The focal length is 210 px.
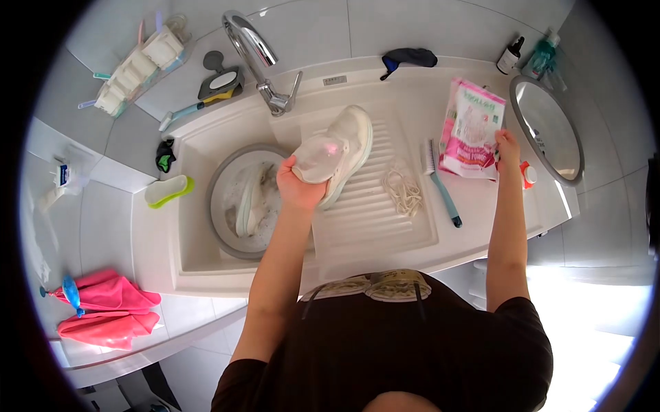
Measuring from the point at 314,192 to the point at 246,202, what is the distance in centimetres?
36.4

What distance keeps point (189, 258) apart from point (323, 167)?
523mm

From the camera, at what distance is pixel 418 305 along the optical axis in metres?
0.22

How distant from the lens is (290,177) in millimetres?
378

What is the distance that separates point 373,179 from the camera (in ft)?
1.73

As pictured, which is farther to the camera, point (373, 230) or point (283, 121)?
point (283, 121)

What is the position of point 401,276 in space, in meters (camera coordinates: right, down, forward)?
(0.080, 0.090, 0.259)

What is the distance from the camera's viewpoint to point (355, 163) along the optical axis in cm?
42.2

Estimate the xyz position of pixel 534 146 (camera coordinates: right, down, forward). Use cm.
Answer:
(48.7, -15.4, 34.5)

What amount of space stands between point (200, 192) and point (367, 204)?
0.55 m

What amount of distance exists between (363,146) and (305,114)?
0.27m

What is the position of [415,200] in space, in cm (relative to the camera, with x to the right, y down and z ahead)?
(18.3, -1.7, 49.9)

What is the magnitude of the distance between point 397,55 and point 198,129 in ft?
2.26

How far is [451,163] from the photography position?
0.41 m

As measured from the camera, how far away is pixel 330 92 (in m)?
0.56

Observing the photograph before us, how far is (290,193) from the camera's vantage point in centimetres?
37.2

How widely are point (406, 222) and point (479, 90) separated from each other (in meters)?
0.40

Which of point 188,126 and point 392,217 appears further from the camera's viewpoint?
point 188,126

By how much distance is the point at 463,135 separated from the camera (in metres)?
0.41

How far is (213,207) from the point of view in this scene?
68.4 centimetres
